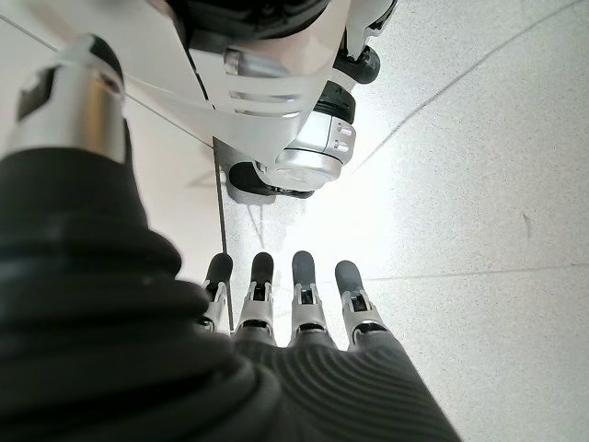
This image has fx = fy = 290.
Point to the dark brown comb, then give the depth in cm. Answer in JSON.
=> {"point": null, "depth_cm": null}
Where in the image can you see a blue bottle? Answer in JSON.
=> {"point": null}
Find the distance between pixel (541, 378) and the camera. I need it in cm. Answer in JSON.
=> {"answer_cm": 56.3}
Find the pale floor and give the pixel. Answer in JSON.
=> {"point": [479, 183]}
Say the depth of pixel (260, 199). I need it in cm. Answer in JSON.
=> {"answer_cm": 62.9}
